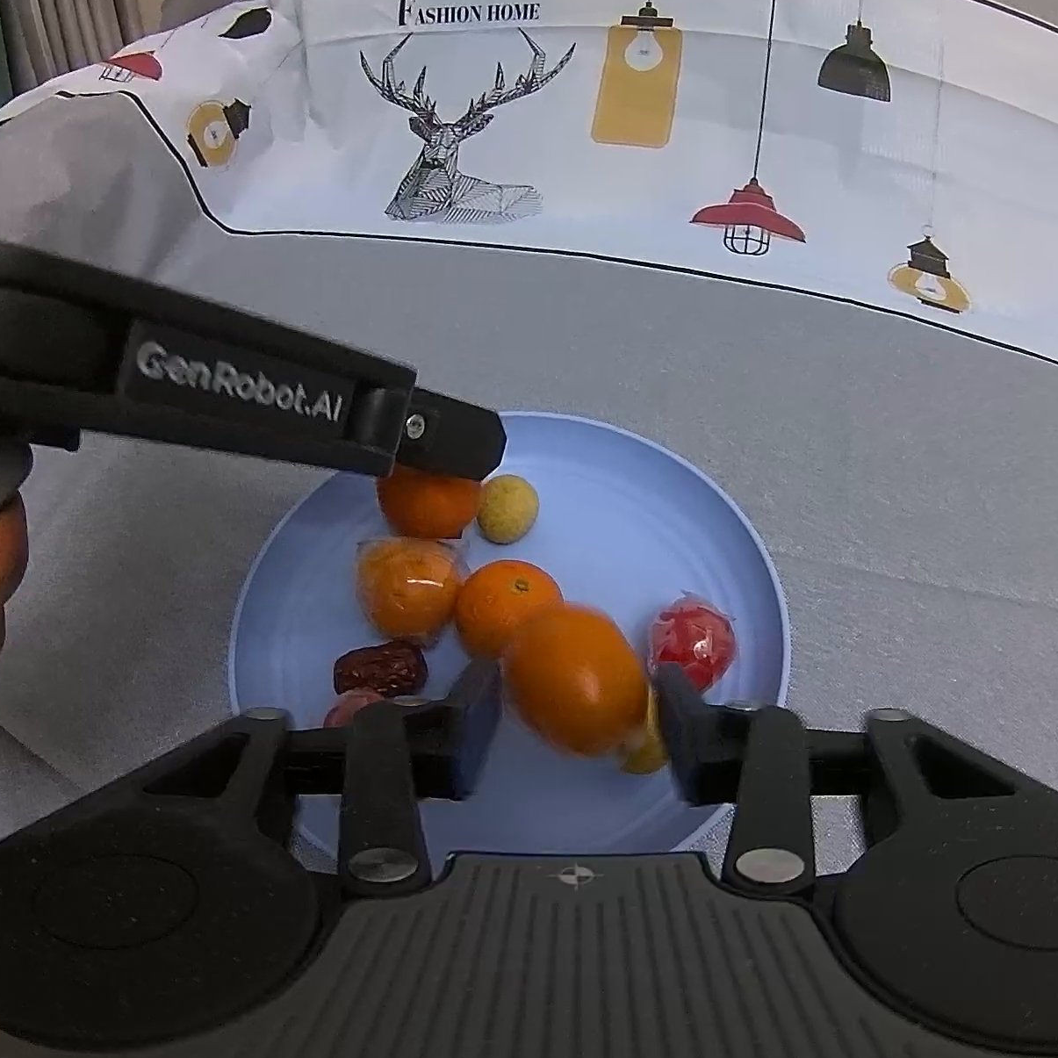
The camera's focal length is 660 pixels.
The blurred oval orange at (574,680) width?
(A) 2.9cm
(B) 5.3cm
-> (A)
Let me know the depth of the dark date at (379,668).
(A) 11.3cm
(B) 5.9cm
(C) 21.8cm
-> (C)
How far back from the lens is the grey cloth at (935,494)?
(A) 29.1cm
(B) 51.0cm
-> (A)
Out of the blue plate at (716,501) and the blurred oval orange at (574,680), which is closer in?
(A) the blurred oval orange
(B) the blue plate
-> (A)
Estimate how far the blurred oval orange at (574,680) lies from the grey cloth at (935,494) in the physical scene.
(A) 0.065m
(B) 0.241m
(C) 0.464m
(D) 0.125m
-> (B)
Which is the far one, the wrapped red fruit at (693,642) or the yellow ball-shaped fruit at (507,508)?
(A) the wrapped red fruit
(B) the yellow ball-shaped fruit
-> (B)
